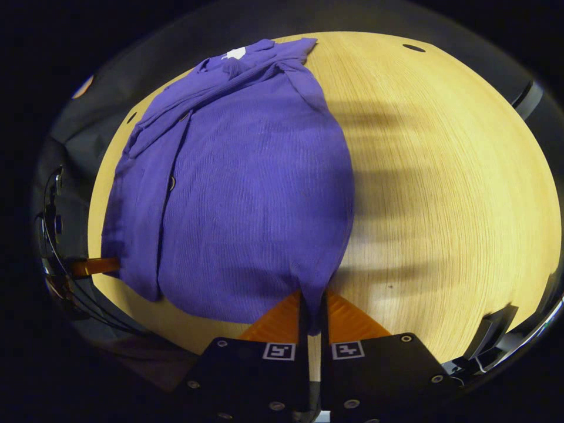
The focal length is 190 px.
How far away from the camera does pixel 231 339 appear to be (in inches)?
2.67

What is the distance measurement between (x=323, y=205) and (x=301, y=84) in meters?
0.16

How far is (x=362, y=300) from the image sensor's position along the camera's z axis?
0.12 m

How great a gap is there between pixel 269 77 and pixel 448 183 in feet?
0.81

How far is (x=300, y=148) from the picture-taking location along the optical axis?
148mm

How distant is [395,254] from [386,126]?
134 mm

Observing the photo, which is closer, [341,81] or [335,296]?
[335,296]

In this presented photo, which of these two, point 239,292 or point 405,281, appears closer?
point 405,281

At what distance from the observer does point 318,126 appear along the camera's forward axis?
0.15 metres

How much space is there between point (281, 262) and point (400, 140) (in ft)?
0.52

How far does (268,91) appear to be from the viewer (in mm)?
179

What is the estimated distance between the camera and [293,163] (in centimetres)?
14.6

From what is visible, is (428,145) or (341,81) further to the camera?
(341,81)

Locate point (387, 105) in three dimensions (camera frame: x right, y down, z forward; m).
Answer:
(0.107, -0.131, 0.148)

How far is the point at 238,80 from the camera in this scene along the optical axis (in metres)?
0.19

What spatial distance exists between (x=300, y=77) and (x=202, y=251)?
0.776 ft

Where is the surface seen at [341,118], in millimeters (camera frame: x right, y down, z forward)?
(55, -105, 158)

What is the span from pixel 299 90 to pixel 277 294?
0.735 feet

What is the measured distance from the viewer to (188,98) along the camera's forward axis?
0.21m

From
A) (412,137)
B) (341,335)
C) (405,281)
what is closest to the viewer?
(341,335)

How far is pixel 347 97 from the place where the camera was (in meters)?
0.16

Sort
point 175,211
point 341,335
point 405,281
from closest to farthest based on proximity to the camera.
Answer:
point 341,335
point 405,281
point 175,211

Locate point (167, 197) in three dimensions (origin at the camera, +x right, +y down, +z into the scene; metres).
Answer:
(-0.126, -0.018, 0.180)
